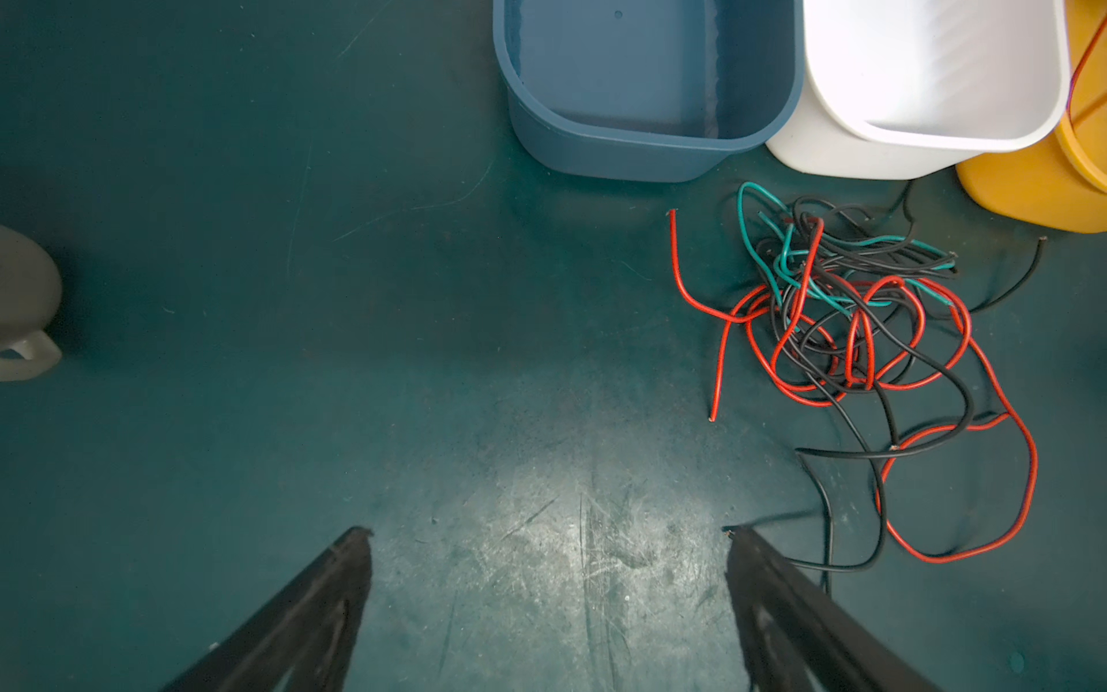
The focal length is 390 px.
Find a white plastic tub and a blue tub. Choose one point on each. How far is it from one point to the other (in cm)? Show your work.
White plastic tub: at (936, 82), depth ~ 28.1 cm
Blue tub: at (647, 87), depth ~ 26.1 cm
Difference in the image plane ~ 21.6 cm
Depth difference = 28.1 - 26.1 = 2.0 cm
Straight-line distance = sqrt(difference in the image plane**2 + depth difference**2) = sqrt(21.6**2 + 2.0**2) = 21.7 cm
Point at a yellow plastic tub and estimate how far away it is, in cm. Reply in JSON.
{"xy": [1005, 179], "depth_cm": 26.0}
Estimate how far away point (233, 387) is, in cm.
21.8
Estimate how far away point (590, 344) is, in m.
0.25
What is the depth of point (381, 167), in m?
0.24
